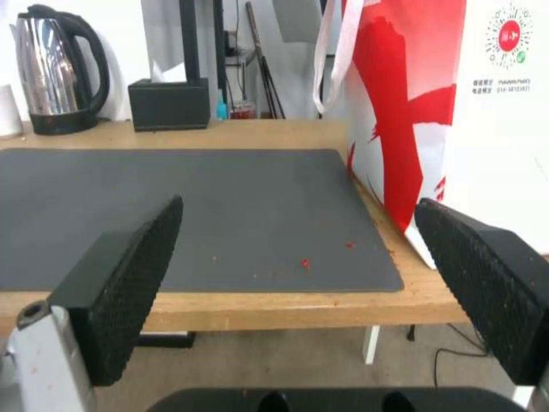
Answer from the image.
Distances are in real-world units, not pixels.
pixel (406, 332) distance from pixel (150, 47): 56.0 inches
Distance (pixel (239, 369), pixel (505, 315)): 47.4 inches
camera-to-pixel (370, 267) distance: 12.7 inches
